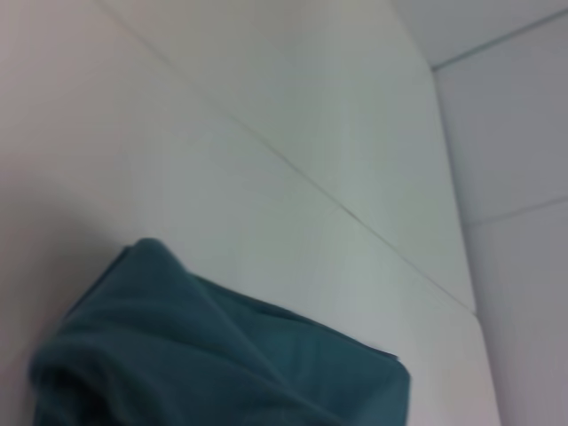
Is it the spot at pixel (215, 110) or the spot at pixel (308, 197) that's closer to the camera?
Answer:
the spot at pixel (215, 110)
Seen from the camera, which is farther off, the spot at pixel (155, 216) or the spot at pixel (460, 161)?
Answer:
the spot at pixel (460, 161)
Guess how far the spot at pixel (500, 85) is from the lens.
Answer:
43.5 inches
